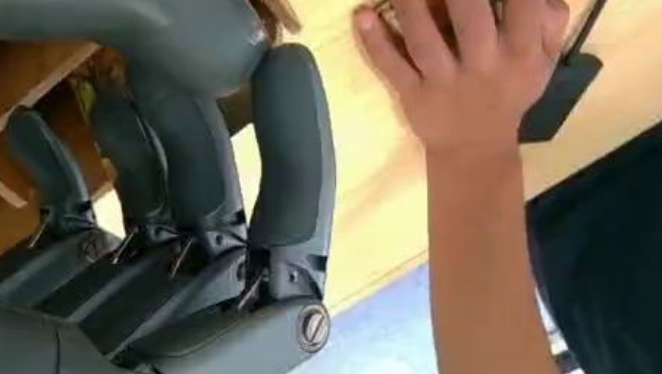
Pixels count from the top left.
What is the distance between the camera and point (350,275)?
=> 573 mm
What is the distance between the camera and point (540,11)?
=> 355 mm
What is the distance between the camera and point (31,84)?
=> 166 mm
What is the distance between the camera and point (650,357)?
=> 547 mm
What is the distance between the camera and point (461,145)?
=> 394 mm
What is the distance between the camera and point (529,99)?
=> 384 mm
